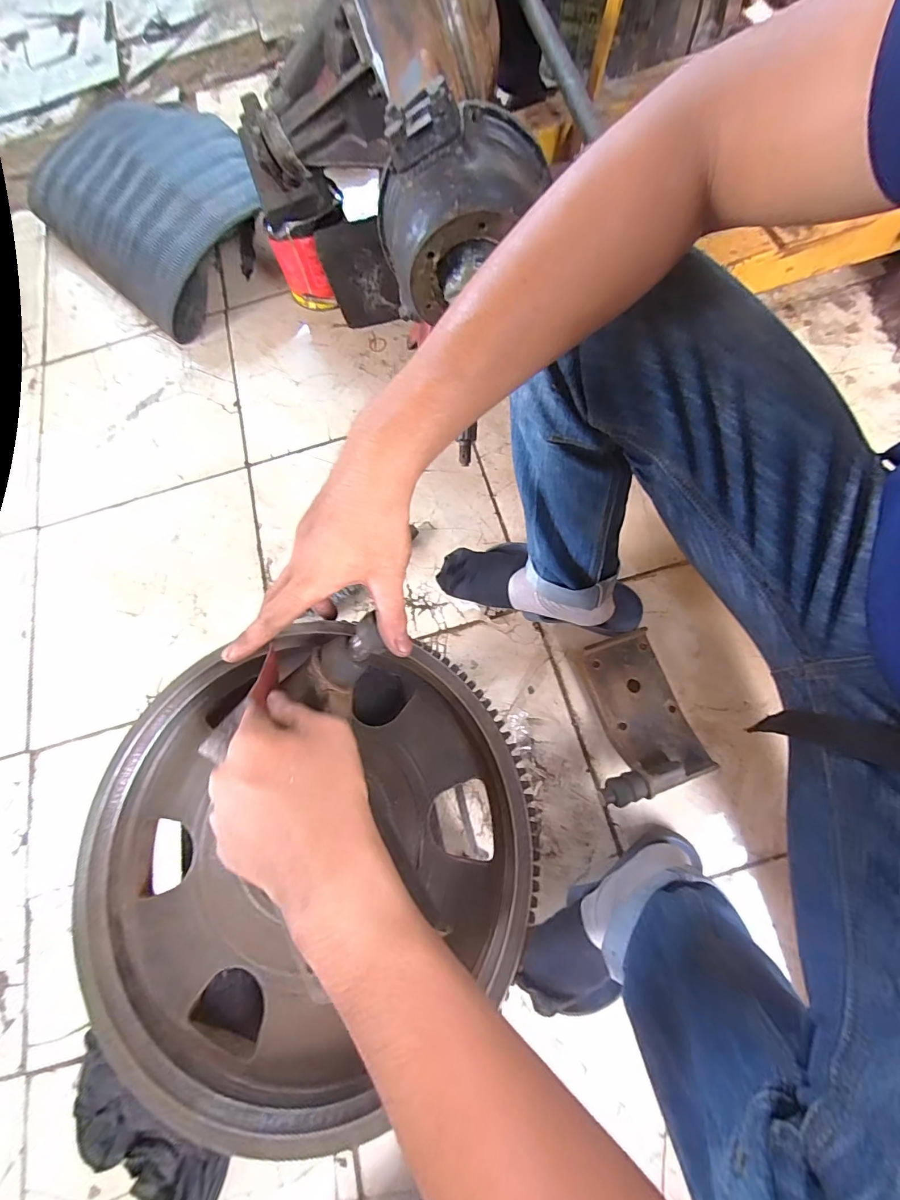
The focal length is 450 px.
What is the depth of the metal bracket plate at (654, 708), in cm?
61.5
